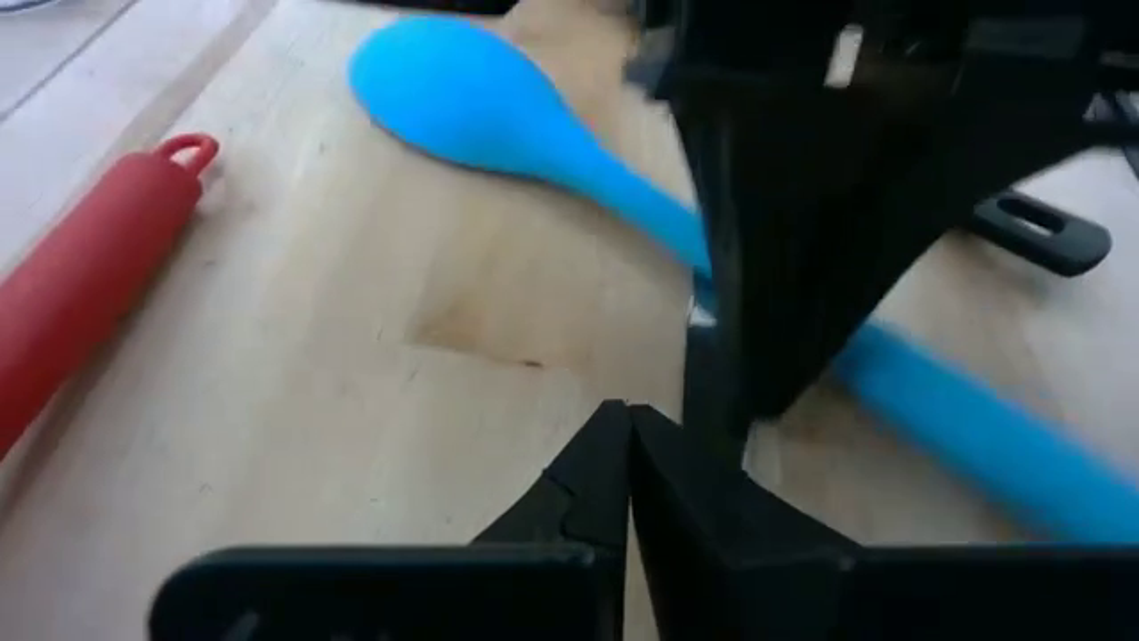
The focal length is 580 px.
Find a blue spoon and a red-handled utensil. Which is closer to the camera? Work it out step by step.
Blue spoon: pixel (452, 89), depth ≈ 17.5 cm
Red-handled utensil: pixel (73, 287), depth ≈ 12.3 cm
Depths: 12.3 < 17.5
Closer: red-handled utensil
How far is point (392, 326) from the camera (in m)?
0.146
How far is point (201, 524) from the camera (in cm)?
11.6
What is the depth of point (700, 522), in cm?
6.4
